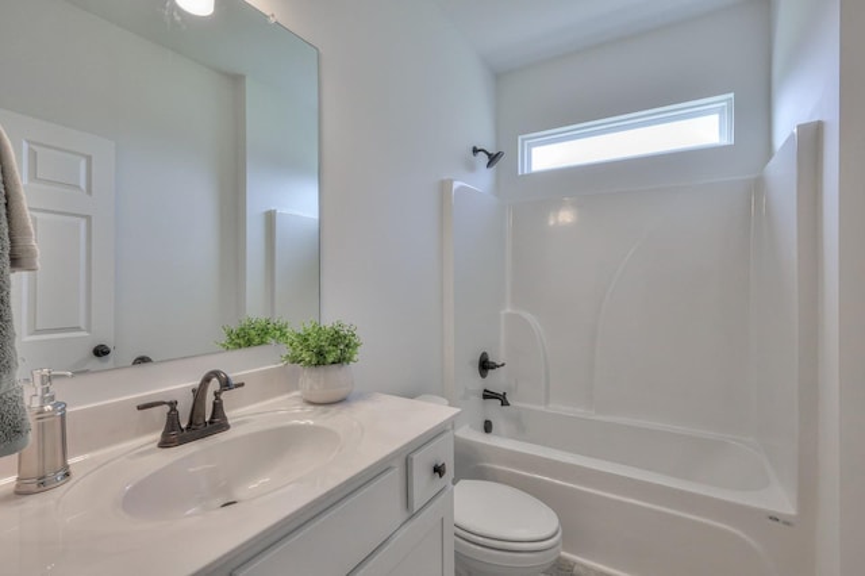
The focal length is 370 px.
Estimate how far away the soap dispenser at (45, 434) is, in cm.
65.0
